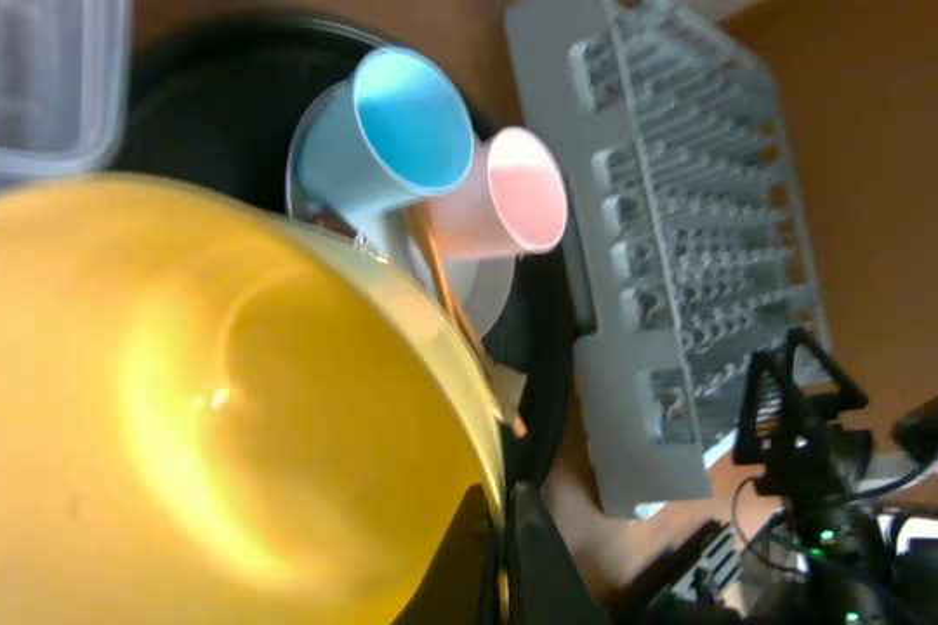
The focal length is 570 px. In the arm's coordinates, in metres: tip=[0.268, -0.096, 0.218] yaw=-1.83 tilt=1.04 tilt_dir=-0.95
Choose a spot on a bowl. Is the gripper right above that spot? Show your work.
Bowl: pixel (179, 400)
Where the gripper would land: (304, 496)
Gap right in the image ≈ -0.029 m
Gap up in the image ≈ 0.021 m
Image right, in the arm's axes = (cos(yaw), sin(yaw)) = (cos(-1.83), sin(-1.83)) = (-0.256, -0.967)
Image up, in the arm's axes = (-sin(yaw), cos(yaw)) = (0.967, -0.256)
Move = gap right × image right + gap up × image up = -0.029 × (-0.256, -0.967) + 0.021 × (0.967, -0.256) = (0.028, 0.023) m
New position = tip + move = (0.268, -0.096) + (0.028, 0.023) = (0.296, -0.073) m
Distance to move = √(0.028² + 0.023²) = 0.036 m
Lined up (within 0.02 m)? 0.036 ≥ 0.02, so no
